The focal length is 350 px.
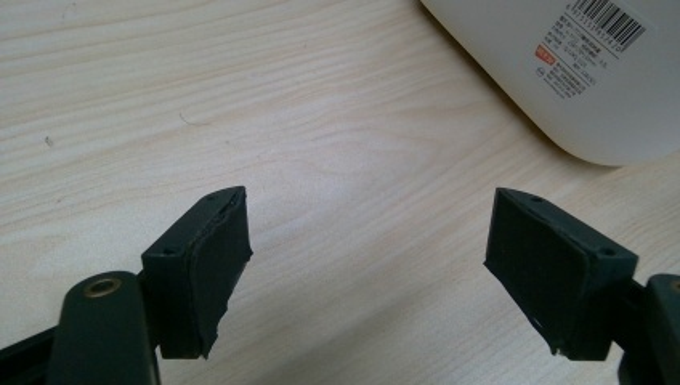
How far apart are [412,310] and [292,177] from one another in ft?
0.230

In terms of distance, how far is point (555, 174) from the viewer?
0.530 feet

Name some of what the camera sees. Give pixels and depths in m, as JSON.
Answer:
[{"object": "barcode label", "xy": [589, 37], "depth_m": 0.124}]

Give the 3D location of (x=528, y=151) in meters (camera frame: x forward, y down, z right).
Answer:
(0.165, -0.020, 0.090)

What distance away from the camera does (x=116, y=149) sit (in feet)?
0.469

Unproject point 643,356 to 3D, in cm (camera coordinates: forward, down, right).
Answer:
(5.9, 2.8, 5.2)

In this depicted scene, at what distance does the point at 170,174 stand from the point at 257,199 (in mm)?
37

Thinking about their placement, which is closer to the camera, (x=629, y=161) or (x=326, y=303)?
(x=326, y=303)

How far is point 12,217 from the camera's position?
0.125m

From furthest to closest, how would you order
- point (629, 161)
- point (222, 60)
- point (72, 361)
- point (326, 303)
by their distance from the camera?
point (222, 60), point (629, 161), point (326, 303), point (72, 361)

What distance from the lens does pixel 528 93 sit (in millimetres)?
156

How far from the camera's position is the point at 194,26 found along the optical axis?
182mm

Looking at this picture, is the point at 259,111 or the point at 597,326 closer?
the point at 597,326

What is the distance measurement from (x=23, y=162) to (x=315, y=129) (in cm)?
11.6

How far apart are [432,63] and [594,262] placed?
0.149 meters

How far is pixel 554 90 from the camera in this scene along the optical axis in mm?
144

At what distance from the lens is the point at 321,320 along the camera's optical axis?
4.71 inches

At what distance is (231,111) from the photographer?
0.518 feet
